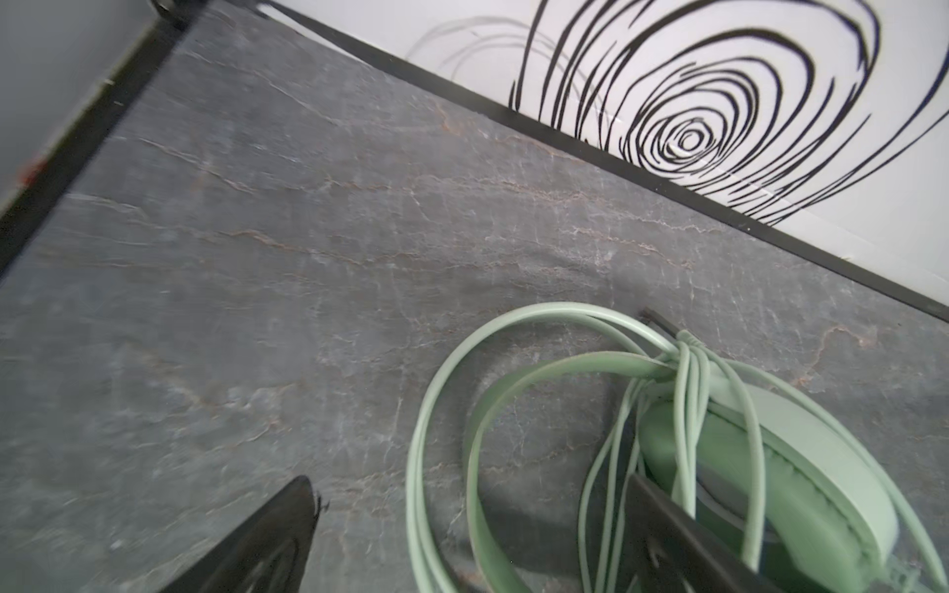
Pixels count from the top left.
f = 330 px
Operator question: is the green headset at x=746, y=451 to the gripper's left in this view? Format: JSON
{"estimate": false}

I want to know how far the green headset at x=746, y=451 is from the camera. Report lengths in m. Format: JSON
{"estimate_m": 0.144}

